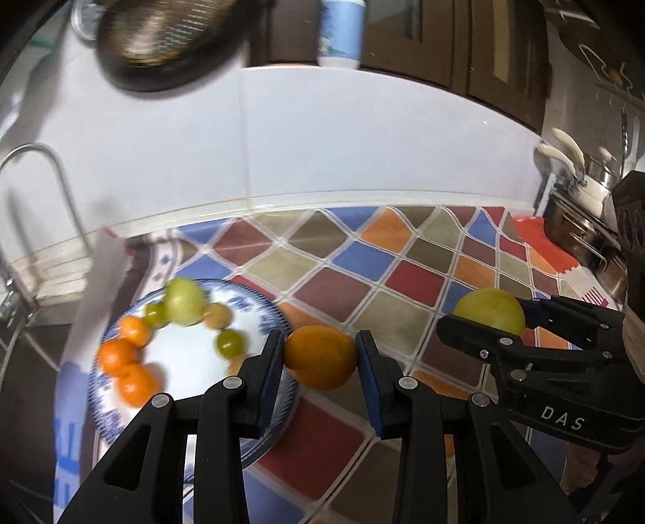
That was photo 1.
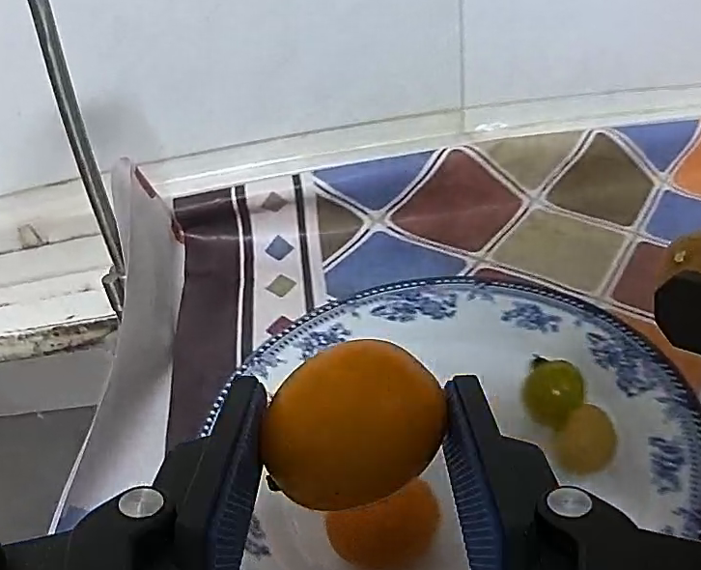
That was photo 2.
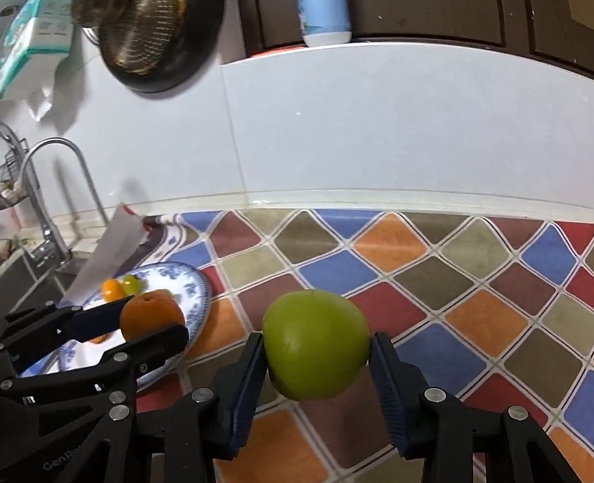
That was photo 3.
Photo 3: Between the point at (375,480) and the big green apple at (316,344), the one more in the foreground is the big green apple at (316,344).
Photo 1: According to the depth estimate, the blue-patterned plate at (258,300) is 24.8 cm from the camera.
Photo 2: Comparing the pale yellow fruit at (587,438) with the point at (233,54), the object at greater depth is the point at (233,54).
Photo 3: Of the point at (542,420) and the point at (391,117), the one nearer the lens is the point at (542,420).
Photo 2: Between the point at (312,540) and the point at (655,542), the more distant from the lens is the point at (312,540).
